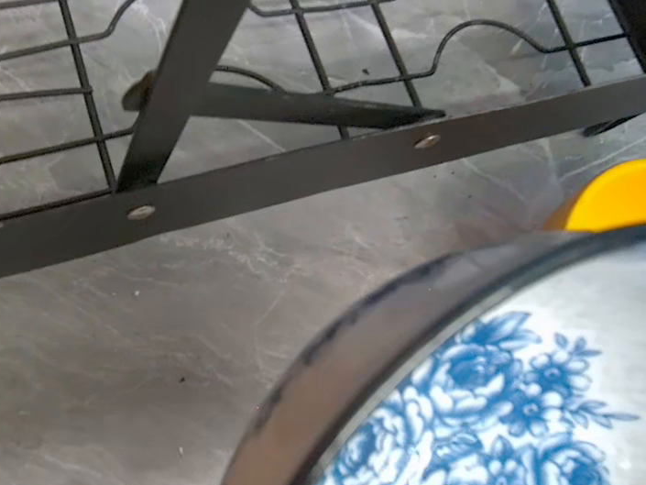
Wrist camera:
the spot at pixel (277,247) z-depth - 24 centimetres
range the spot at pixel (410,1) to the spot at pixel (416,231) - 11 centimetres
depth to the spot at pixel (514,452) - 14 centimetres
the spot at pixel (277,247) to the spot at pixel (466,401) straight line - 12 centimetres
